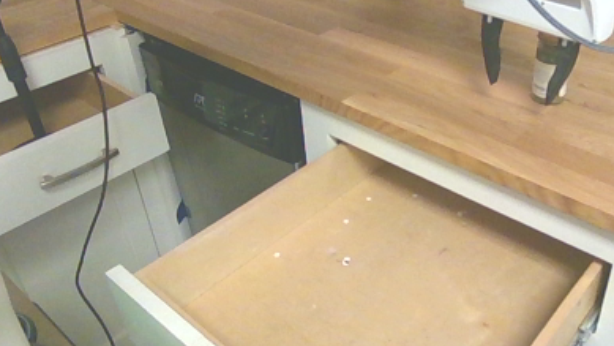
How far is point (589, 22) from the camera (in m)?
0.68
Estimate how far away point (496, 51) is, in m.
0.80
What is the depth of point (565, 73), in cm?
74.9
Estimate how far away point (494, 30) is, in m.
0.78
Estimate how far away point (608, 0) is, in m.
0.66
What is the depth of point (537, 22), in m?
0.73
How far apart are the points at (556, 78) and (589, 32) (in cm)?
8.0
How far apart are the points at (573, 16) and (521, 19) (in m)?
0.07
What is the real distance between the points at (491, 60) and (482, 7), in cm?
7.4
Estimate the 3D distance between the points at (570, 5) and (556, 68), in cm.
8.4
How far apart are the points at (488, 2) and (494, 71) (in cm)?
9.7
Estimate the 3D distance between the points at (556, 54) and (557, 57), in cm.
0.4
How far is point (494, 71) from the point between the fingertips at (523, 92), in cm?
4.6
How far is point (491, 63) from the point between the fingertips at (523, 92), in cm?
5.5
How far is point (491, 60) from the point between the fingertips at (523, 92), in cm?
5.8
